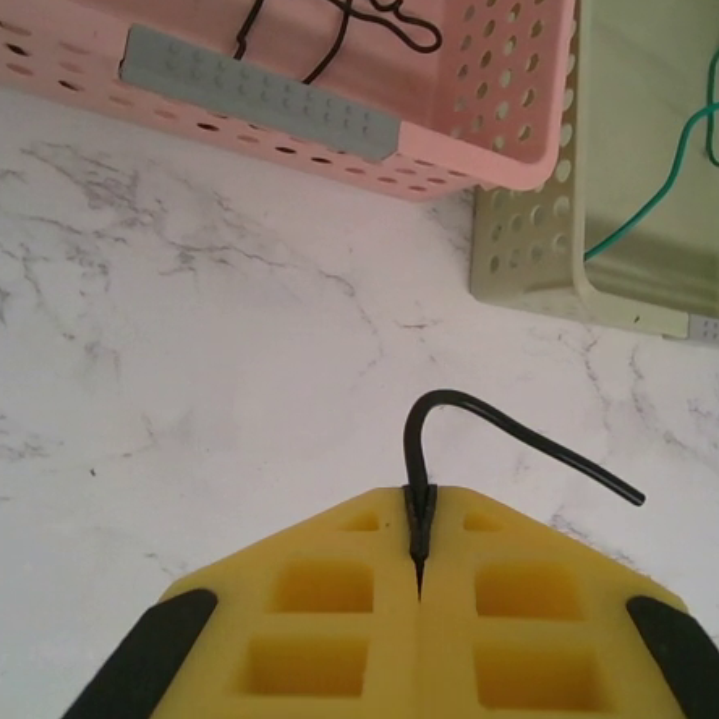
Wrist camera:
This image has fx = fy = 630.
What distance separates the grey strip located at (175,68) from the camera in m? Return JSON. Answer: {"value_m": 0.165}
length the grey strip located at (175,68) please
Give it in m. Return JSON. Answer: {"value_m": 0.079}
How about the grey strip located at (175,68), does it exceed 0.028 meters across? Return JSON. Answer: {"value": false}
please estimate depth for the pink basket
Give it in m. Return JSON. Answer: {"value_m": 0.149}
